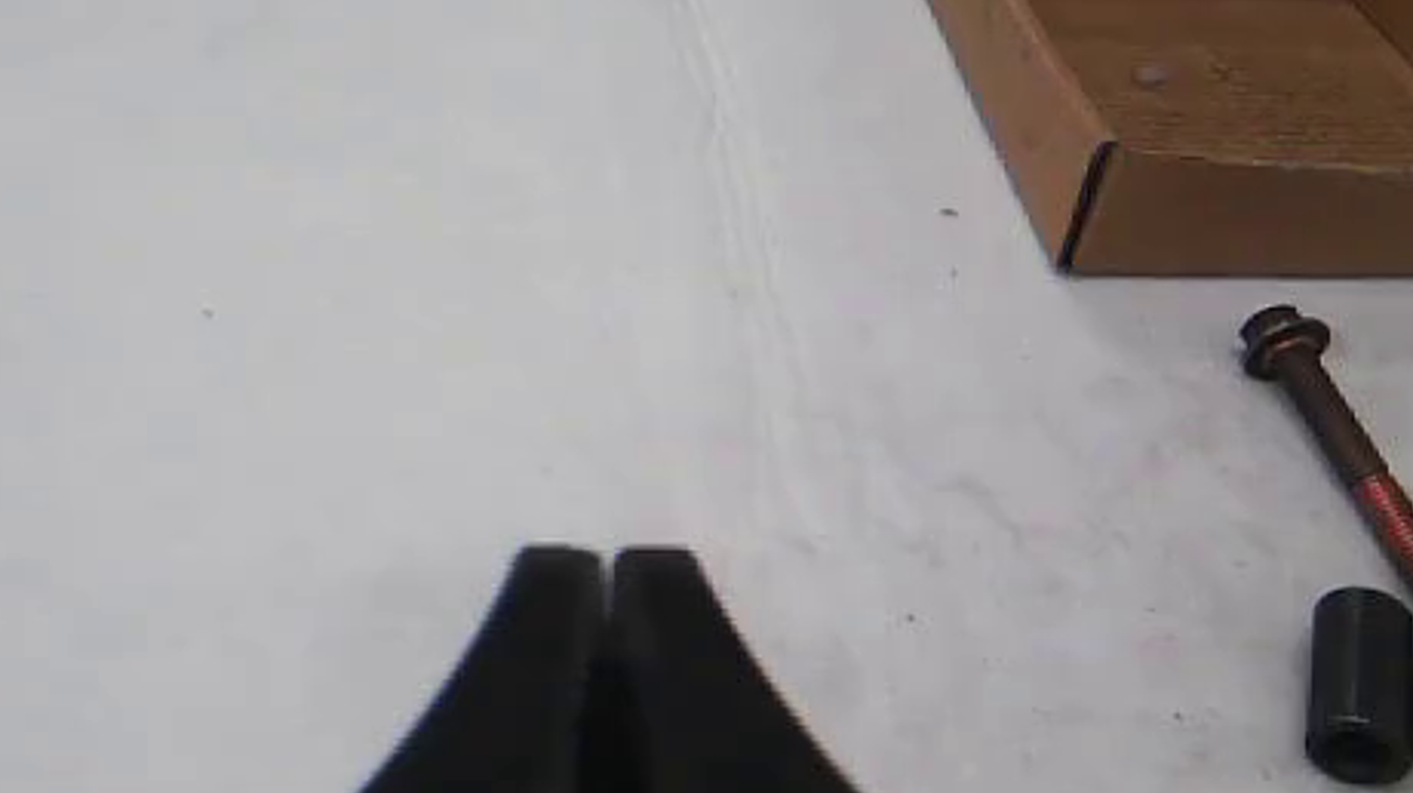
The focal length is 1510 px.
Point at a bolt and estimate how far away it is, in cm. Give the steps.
Location: (1282, 342)
Opposite edges: (1265, 309), (1407, 582)
Span in the image = √((1407 − 1265)² + (582 − 309)²) = 308 px
Physical span ≈ 6.8 cm
Depth = focal length × physical span ÷ span in the image = 1510 × 6.8 ÷ 308 = 33.3 cm
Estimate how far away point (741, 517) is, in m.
0.311
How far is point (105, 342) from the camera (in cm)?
33.6
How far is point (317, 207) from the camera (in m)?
0.378
